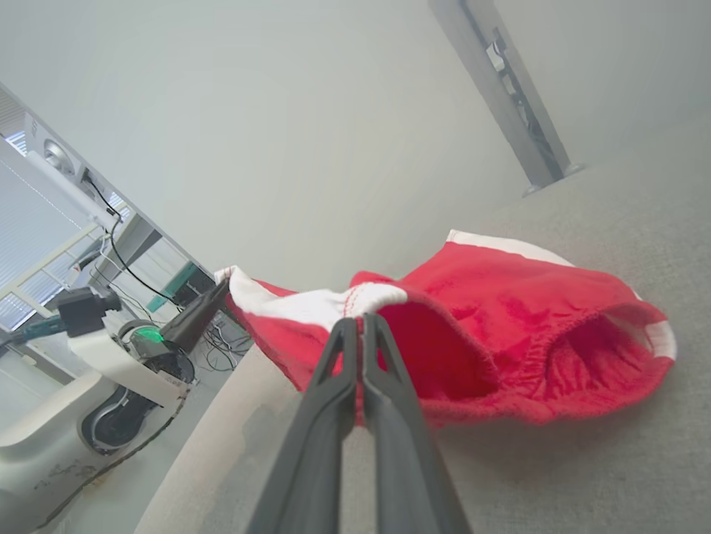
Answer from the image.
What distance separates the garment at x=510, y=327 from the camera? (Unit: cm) Approx. 19.0 cm
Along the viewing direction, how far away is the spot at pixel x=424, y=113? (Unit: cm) Approx. 66.8 cm
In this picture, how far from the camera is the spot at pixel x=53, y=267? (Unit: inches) Approx. 78.9 in
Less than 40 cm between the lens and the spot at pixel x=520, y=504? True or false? True
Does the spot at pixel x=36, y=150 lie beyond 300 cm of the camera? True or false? False
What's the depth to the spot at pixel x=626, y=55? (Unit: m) Approx. 0.519 m
